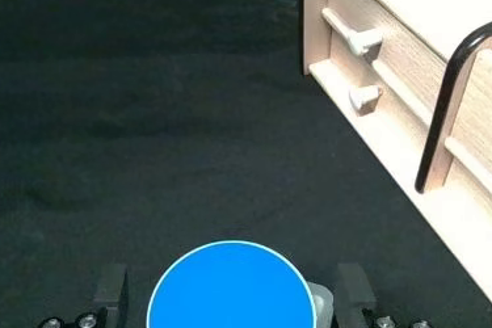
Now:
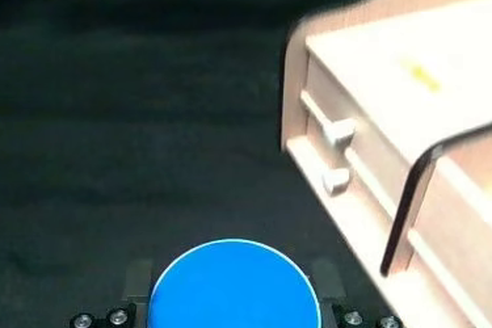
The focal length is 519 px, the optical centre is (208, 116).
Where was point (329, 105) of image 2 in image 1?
[354, 17]
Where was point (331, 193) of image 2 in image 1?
[359, 111]
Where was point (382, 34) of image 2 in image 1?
out of view
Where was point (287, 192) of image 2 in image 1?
[313, 115]
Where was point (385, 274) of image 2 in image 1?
[420, 190]
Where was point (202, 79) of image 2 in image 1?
[217, 11]
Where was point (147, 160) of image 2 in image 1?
[164, 93]
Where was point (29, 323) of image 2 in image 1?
[50, 255]
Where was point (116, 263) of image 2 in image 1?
[136, 193]
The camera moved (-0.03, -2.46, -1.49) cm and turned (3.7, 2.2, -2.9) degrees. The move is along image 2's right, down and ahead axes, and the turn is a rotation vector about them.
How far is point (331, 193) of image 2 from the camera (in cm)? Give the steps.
Match in image 1: (359, 111)
Lens distortion: small
With the camera's turn undone = (359, 111) rotated by (-3.7, -2.2, 2.9) degrees = (337, 152)
Disparity in y = 152 - 193 = -41 px
Pixels from centre = 152 - 116 = 36 px
Depth = (focal length * move down - pixels from centre * move ahead) / disparity = (519 * (-2.46) - 36 * (-1.49)) / (-41) = (-1276.74 - (-53.64)) / (-41) = -1223.1 / (-41) = 29.8 cm
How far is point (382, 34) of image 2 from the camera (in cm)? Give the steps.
Match in image 1: out of view, so can't triangulate
Depth ≈ 28.8 cm
